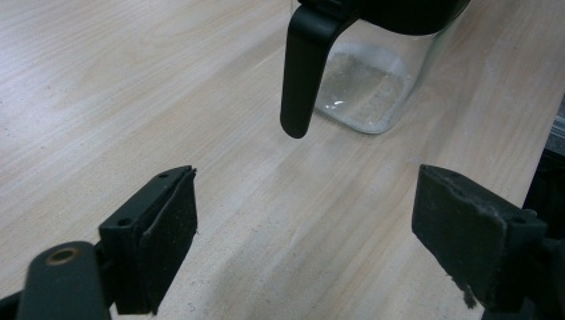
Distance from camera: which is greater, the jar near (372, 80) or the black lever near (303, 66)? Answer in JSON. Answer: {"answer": "jar"}
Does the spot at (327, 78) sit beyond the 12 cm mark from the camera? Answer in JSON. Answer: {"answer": true}
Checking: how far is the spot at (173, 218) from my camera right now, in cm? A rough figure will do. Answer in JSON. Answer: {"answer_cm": 8}
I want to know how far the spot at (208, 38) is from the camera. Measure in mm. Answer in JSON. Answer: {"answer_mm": 217}
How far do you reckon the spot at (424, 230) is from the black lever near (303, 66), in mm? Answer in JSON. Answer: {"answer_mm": 73}
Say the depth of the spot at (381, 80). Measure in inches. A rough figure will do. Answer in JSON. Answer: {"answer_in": 8}
